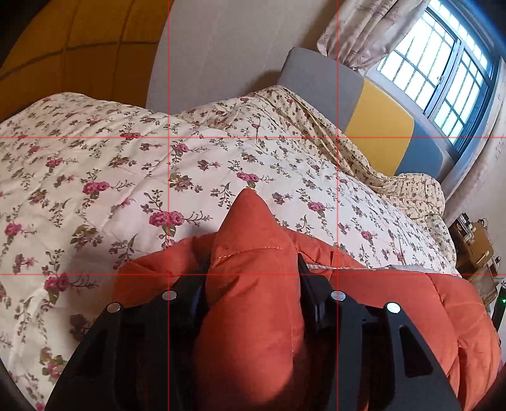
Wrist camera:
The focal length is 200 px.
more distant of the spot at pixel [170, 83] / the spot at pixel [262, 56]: spot at pixel [170, 83]
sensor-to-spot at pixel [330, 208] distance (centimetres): 27.1
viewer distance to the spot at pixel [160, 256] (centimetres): 11.9
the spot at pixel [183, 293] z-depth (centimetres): 7.6
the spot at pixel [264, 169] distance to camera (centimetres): 27.8
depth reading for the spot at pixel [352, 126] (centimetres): 75.9
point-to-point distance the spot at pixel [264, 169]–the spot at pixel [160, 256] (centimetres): 19.9
